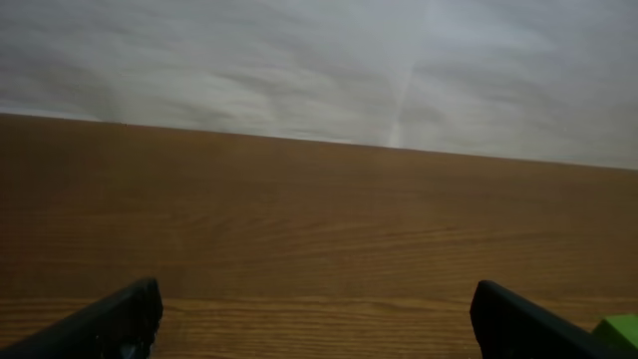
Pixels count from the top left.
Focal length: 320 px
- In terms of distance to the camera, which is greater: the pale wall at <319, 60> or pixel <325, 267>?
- Between pixel <325, 267> and the pale wall at <319, 60>, the one that lies farther from the camera is the pale wall at <319, 60>.
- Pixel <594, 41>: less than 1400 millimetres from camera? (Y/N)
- Y
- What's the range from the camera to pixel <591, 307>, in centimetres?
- From the viewpoint of this photo, pixel <591, 307> is 35.2 centimetres away.
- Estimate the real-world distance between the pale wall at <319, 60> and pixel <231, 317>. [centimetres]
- Going straight from the pale wall at <319, 60> to pixel <231, 317> covers 46.1 centimetres.
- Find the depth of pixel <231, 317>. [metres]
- Looking through the camera, pixel <231, 317> is about 0.287 metres away.
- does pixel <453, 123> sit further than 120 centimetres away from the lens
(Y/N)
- N
